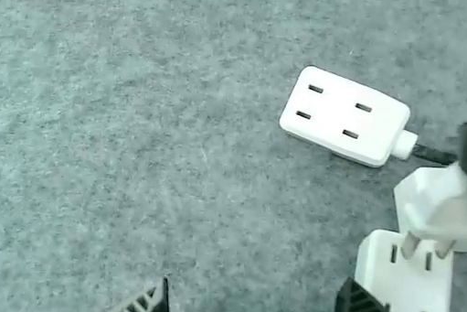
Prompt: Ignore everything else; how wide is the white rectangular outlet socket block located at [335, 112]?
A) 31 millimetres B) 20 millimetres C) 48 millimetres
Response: A

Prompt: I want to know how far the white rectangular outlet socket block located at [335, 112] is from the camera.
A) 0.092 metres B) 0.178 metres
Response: B

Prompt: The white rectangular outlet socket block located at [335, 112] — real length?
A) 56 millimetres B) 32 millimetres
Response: A

